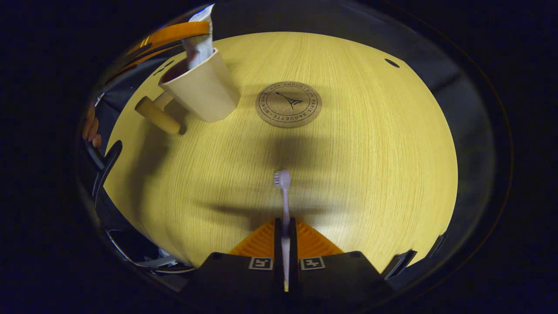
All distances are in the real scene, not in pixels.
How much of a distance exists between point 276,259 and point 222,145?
0.161m

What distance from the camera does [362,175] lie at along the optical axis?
0.147 meters

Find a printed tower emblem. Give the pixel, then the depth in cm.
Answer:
[288,104], 18.0 cm

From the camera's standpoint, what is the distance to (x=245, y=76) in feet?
0.680

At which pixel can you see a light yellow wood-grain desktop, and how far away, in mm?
(370,174), 146 mm

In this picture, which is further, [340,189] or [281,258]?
[340,189]

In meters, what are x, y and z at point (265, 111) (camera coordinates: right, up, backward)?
(-0.020, 0.076, -0.180)

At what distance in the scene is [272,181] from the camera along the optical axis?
15.6 centimetres

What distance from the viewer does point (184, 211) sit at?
15.6 cm

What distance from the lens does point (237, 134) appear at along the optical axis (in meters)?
0.176

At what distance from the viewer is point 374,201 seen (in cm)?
13.7

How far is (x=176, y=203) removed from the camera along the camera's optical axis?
160mm

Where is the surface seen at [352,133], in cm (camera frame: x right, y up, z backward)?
(9.5, 4.0, -16.2)

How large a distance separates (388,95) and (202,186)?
1.161ft

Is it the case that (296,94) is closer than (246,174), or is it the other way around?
(246,174)

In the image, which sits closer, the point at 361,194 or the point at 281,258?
the point at 281,258

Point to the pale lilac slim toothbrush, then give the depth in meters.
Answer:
[283, 179], 0.146 meters

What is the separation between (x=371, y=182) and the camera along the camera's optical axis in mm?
143

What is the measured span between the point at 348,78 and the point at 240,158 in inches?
9.50

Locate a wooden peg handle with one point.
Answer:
[158,116]

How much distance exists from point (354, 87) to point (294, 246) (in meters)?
0.262
